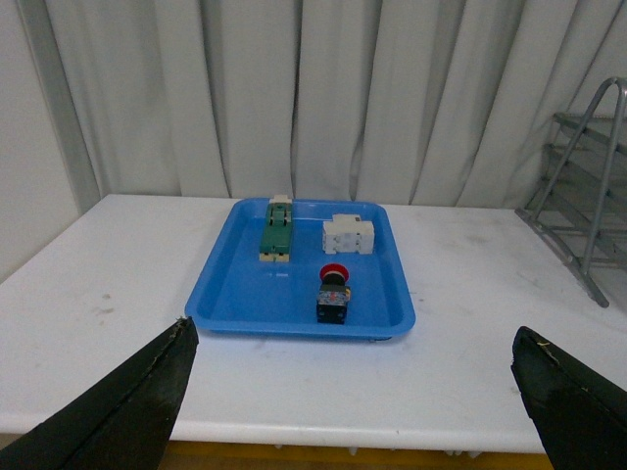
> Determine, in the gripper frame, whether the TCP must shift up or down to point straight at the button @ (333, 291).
down
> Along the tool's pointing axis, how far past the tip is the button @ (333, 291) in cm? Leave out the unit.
29.8
